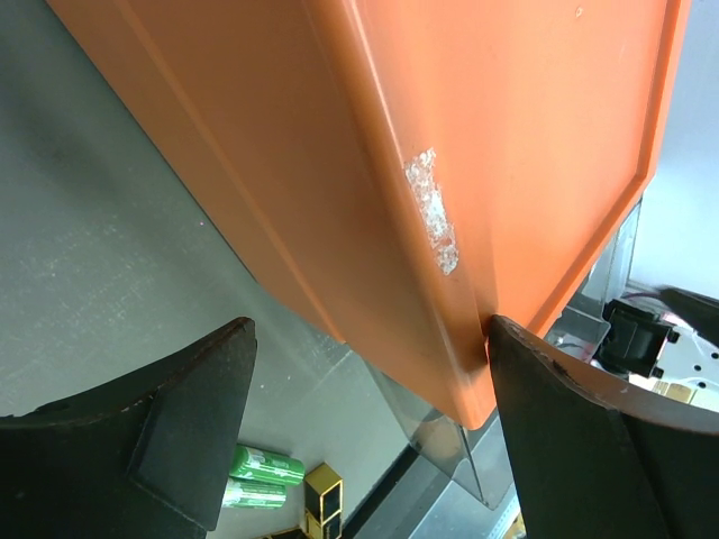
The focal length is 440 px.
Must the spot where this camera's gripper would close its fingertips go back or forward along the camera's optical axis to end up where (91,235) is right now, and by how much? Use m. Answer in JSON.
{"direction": "forward", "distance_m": 0.032}

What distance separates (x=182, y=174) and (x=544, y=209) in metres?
0.144

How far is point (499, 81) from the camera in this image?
0.310 ft

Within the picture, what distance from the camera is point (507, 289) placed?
13.9 centimetres

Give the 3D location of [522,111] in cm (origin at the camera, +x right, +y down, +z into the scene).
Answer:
(3.9, -3.9, 10.7)

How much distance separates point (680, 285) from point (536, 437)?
91.5 centimetres

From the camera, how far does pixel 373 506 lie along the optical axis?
1.537ft

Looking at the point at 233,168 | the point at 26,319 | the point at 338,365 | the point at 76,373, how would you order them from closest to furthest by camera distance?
the point at 233,168
the point at 26,319
the point at 76,373
the point at 338,365

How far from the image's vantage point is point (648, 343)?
0.539 metres

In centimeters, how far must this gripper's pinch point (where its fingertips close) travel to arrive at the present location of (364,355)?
4.6

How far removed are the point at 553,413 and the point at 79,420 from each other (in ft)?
0.286

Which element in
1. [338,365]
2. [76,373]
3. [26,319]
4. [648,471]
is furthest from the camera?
[338,365]

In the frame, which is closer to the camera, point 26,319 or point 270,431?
point 26,319

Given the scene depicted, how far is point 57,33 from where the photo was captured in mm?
151

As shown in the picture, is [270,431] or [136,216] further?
[270,431]

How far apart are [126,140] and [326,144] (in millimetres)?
134

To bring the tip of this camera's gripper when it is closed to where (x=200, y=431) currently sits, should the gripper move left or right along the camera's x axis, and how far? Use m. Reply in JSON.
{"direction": "left", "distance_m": 0.040}

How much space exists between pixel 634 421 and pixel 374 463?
40.6cm

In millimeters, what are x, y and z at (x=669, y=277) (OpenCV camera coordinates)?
(583, 15, 833)

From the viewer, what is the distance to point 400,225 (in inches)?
3.43

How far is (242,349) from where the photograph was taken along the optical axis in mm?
134

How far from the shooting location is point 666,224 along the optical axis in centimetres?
77.1

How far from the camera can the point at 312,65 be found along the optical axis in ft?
0.225

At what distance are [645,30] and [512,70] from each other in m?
0.090

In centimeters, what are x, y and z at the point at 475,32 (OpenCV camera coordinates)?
(2.1, -4.5, 8.3)

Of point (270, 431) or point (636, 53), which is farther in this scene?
point (270, 431)

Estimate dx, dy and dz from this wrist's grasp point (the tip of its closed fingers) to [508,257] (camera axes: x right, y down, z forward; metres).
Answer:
(0.042, -0.023, -0.018)
